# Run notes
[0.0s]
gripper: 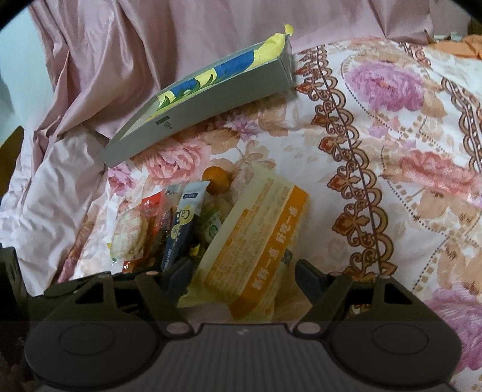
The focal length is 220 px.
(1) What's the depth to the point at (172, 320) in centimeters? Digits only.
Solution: 5.9
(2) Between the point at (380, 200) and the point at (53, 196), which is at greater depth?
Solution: point at (53, 196)
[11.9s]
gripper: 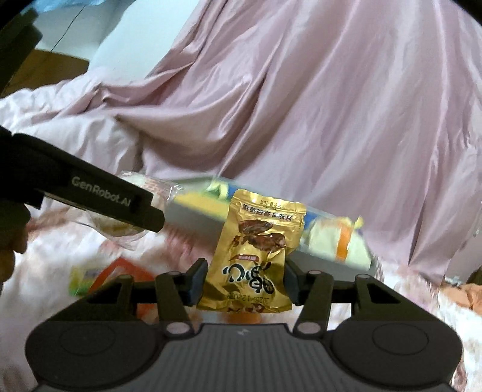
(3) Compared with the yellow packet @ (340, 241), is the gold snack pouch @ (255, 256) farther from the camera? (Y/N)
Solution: N
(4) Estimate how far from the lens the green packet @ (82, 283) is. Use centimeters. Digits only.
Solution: 20.3
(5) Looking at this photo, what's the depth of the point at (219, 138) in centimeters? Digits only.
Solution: 49.9
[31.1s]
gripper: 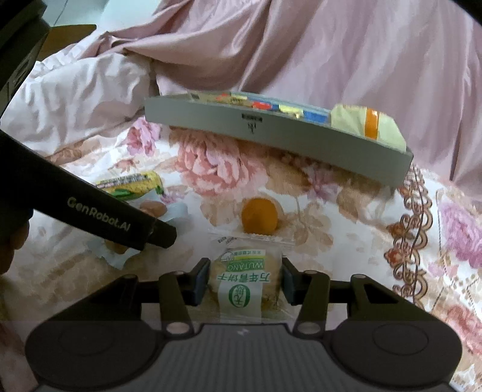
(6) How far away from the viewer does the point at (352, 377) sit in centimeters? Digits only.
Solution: 3.4
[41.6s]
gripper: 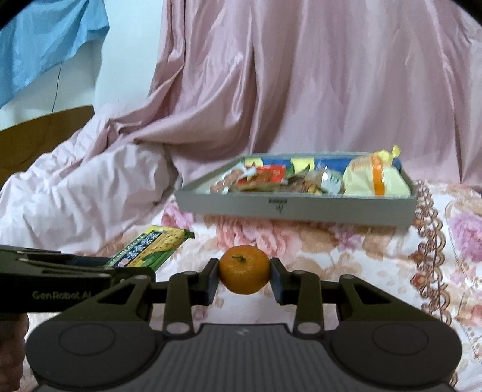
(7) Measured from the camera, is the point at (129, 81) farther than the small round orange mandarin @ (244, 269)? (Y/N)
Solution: Y
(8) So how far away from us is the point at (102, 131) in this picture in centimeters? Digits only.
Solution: 49.9
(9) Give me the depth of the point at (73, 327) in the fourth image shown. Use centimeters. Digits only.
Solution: 4.4
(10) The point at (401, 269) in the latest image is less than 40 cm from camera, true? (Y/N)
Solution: Y
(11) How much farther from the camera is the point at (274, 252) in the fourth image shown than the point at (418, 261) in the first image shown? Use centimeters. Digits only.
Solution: 18.8
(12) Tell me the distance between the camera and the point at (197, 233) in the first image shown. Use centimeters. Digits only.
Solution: 22.2
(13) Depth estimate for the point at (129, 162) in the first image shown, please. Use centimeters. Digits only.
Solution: 38.8
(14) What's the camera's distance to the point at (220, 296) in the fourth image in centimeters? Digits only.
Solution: 26.1
